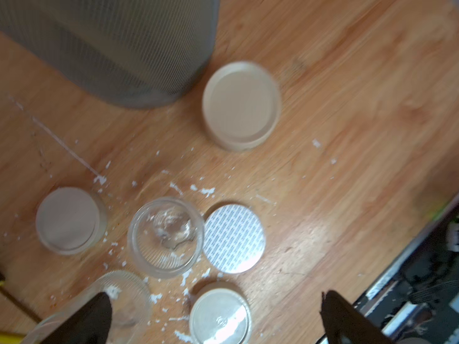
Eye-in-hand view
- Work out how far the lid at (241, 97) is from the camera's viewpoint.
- About 215 mm from the camera.
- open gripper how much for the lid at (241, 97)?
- Probably around 80 mm.
